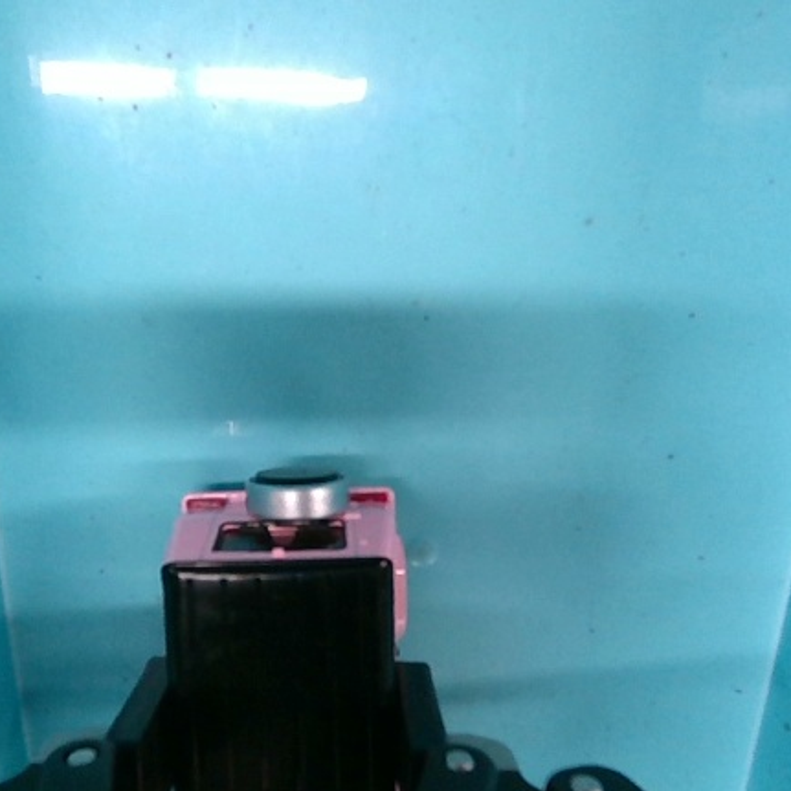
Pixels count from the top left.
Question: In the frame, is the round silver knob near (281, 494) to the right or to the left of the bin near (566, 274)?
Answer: left

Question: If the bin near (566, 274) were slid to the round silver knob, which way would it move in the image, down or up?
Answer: down

